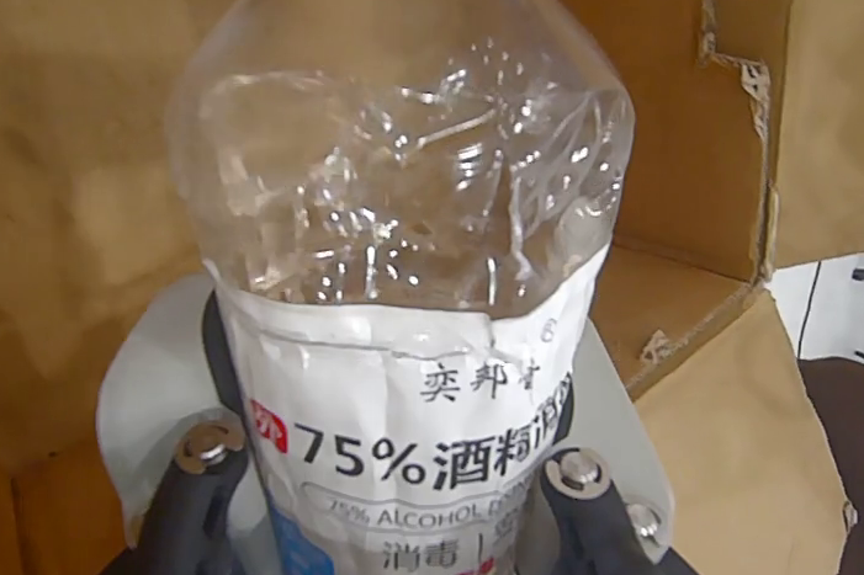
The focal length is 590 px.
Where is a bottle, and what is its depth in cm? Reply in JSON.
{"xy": [399, 161], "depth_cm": 6.6}
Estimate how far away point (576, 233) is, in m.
0.075
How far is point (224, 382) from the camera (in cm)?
10.5
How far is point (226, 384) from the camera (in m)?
0.105
